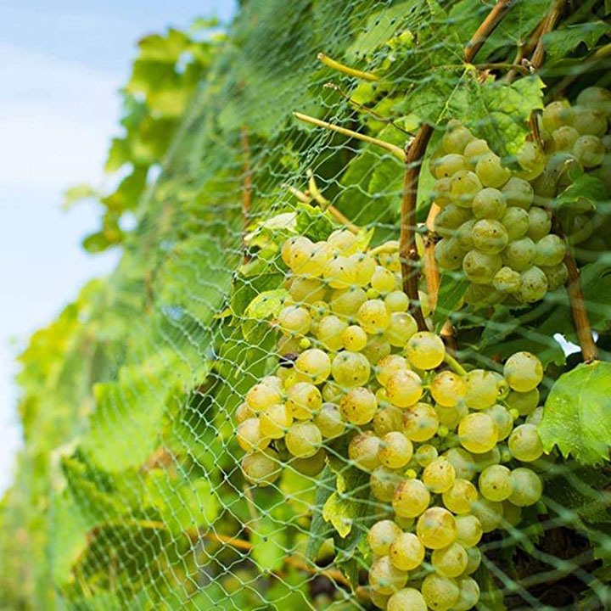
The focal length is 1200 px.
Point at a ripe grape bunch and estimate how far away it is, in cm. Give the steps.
Position in the image: (517, 201)
Edges: (466, 299), (595, 87)
Size in the image = sqrt((595 - 466)^2 + (299 - 87)^2) = 248 px
Real size ≈ 9.3 cm
Depth = focal length * real size / size in the image = 1200 * 9.3 / 248 = 45.0 cm
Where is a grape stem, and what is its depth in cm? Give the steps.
Position in the image: (411, 221)
Edges: (419, 330), (423, 123)
Size in the image = sqrt((423 - 419)^2 + (330 - 123)^2) = 207 px
Real size ≈ 8.2 cm
Depth = focal length * real size / size in the image = 1200 * 8.2 / 207 = 47.5 cm
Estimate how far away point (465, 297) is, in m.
0.467
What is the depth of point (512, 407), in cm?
43.7
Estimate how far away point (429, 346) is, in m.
0.435
